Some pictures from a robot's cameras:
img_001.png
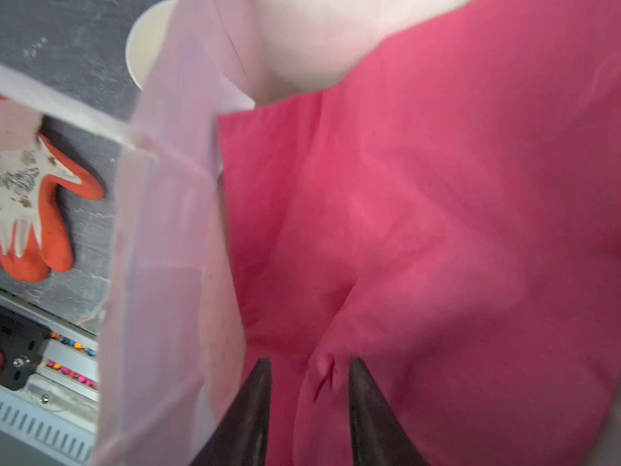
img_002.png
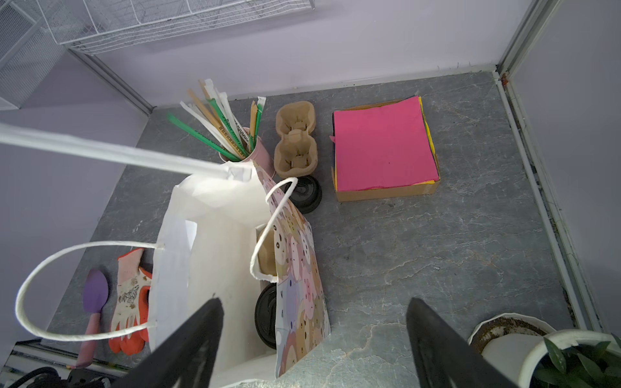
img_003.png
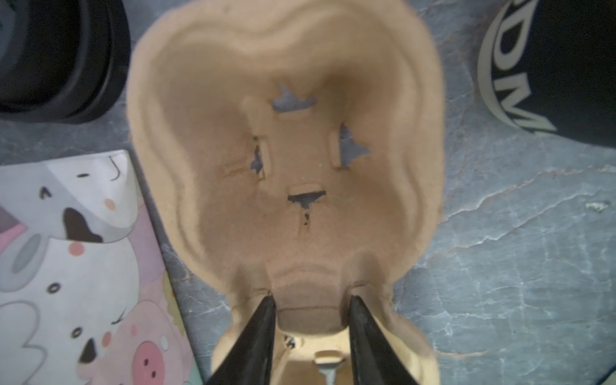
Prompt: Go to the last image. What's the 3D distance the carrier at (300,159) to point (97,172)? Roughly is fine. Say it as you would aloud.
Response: eleven centimetres

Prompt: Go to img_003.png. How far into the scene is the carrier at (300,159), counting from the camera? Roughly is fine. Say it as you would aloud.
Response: eleven centimetres

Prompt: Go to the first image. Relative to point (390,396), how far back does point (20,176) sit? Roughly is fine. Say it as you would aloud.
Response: sixteen centimetres

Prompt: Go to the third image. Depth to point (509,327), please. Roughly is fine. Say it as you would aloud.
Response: thirteen centimetres

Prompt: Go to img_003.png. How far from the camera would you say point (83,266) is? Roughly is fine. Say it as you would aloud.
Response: ten centimetres

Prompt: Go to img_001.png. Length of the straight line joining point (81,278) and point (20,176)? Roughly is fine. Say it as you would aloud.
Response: fourteen centimetres

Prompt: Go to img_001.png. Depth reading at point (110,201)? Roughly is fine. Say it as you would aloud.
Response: thirty-three centimetres

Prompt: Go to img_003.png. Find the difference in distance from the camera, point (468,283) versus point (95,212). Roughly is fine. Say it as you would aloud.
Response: two centimetres

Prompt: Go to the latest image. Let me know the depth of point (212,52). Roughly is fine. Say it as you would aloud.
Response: seven centimetres

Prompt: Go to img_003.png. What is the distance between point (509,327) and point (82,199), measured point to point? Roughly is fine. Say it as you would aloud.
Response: twenty-five centimetres

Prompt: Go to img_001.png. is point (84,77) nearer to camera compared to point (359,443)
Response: no

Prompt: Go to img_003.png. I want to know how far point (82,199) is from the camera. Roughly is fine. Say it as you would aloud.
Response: ten centimetres

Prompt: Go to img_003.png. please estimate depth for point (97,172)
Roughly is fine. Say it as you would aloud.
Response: eleven centimetres

